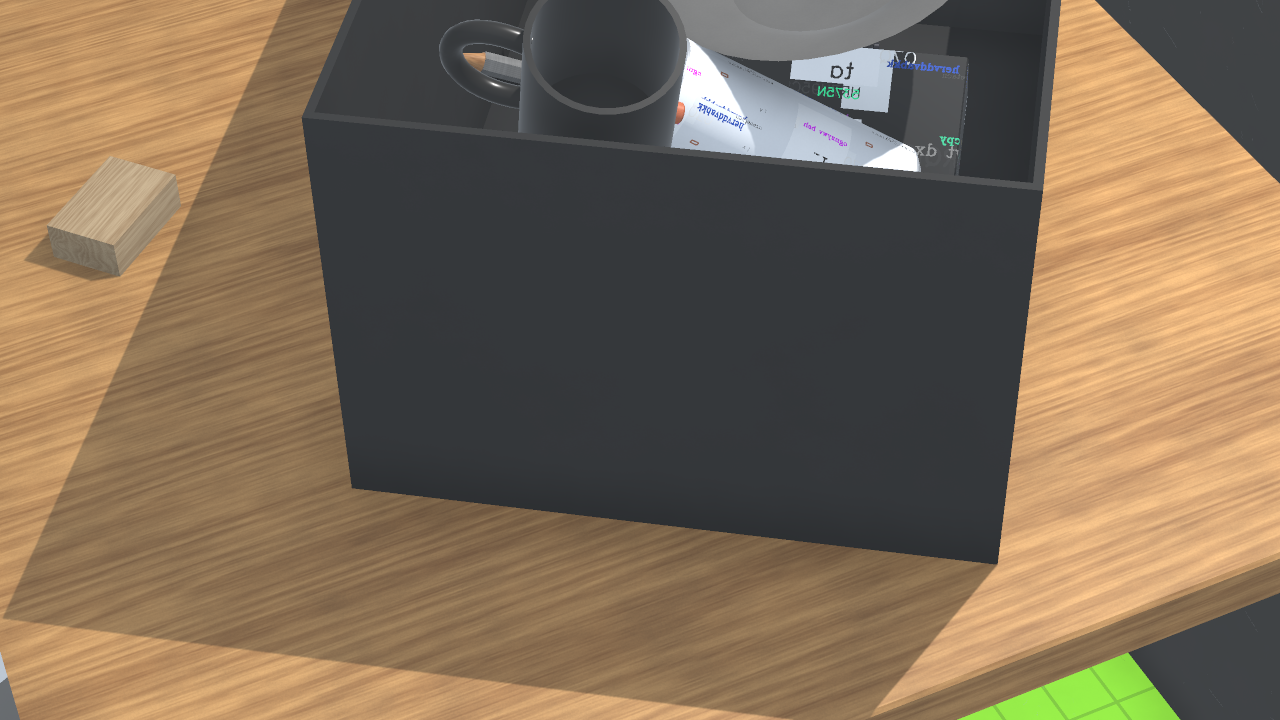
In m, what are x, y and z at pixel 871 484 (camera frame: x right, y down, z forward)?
(0.102, 0.055, 1.139)

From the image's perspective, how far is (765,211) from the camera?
1040mm

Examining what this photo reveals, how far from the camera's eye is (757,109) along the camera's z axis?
1181mm

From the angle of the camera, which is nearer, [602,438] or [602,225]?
[602,225]

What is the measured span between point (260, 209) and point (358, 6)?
10.46 inches

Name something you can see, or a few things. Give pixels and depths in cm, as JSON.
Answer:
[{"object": "block", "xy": [114, 216], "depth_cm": 131.1}]

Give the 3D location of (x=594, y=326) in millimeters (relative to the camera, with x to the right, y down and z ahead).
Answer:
(-19, -14, 1101)

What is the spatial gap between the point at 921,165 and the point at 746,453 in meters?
0.201

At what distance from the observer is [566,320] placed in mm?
1102

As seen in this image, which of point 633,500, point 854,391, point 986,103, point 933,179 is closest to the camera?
point 933,179

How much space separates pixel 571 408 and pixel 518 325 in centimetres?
5.2

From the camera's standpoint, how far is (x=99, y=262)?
130.9 cm

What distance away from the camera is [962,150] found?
4.487 feet

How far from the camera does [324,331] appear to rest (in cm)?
127.8

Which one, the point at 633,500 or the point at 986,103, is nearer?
the point at 633,500

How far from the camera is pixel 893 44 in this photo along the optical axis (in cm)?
143.5

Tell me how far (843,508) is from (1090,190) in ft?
0.944

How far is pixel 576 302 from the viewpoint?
1.093 m
